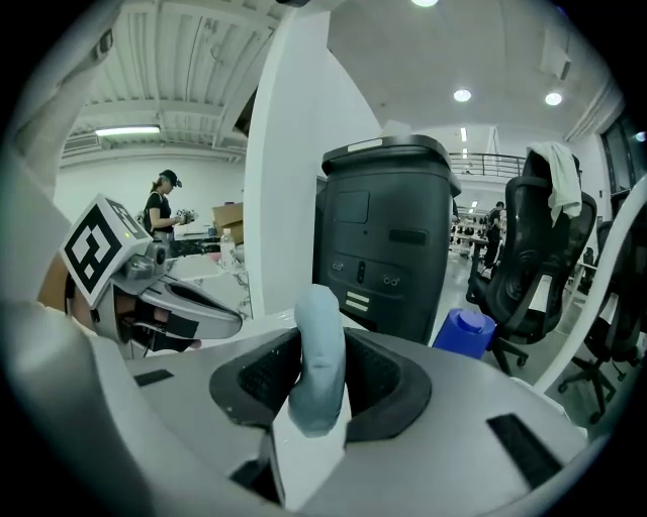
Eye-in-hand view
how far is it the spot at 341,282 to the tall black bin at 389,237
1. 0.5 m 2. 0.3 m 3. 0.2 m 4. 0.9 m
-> 2.
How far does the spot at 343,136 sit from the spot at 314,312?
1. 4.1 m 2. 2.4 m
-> 2.
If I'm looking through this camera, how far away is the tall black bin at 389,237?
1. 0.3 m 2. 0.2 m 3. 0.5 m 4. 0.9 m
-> 3.
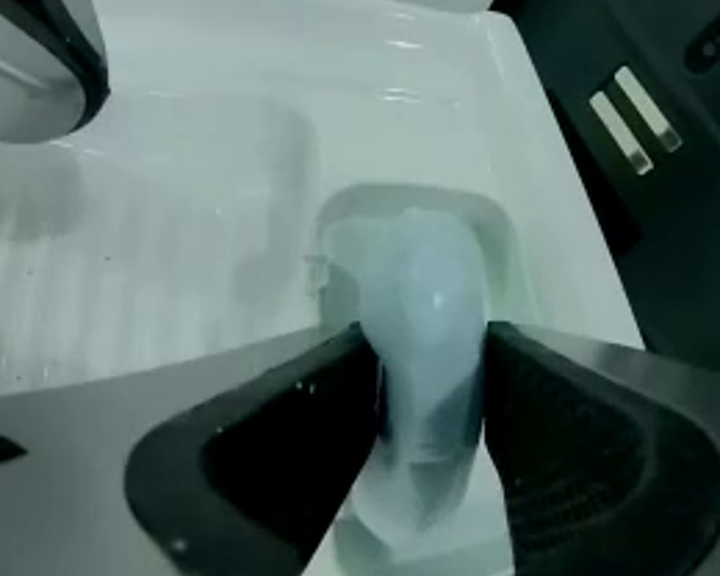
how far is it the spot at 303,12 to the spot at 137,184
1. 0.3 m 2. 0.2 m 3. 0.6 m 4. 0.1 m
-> 4.
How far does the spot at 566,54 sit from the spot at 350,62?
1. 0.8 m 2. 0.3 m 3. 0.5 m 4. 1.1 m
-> 2.
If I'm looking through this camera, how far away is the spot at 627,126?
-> 0.3 m.
